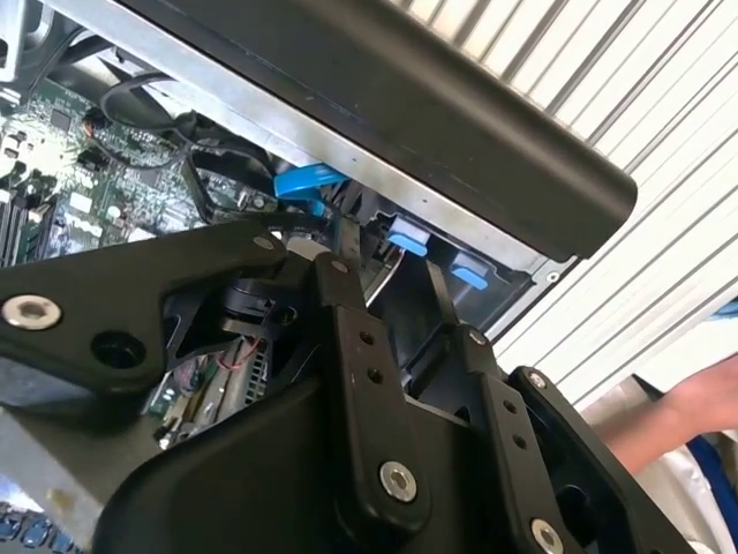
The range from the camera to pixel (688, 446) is 66.8 centimeters.
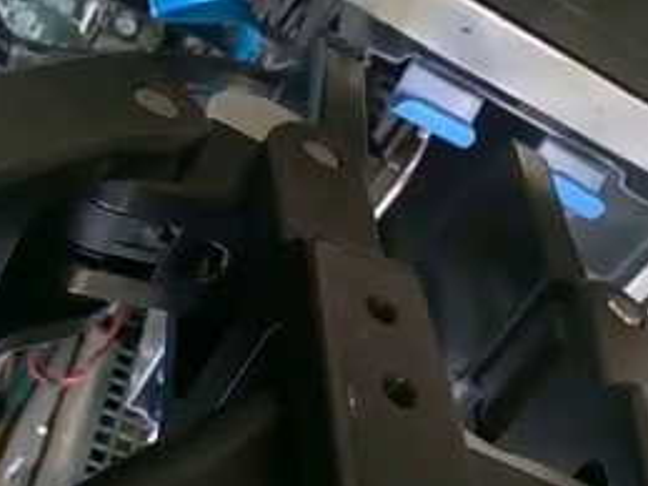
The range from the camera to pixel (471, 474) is 8.4 centimeters.
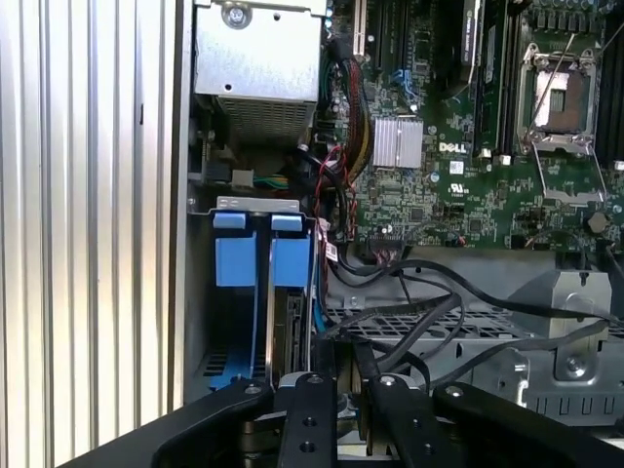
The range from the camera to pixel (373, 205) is 35.4 centimeters.
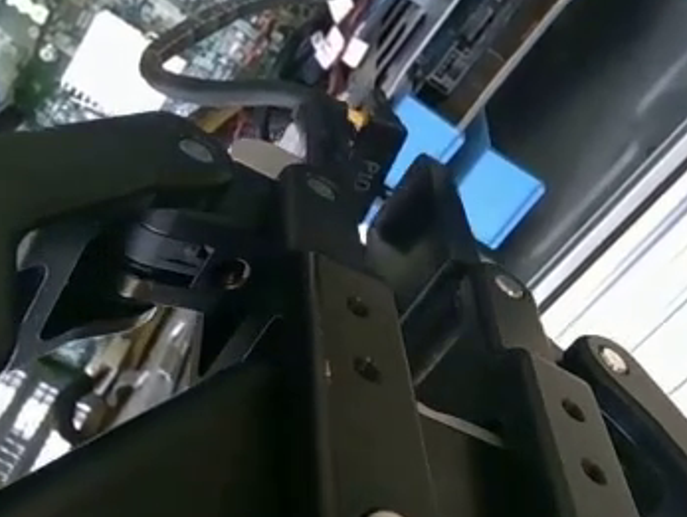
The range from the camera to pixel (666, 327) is 43.9 centimeters.
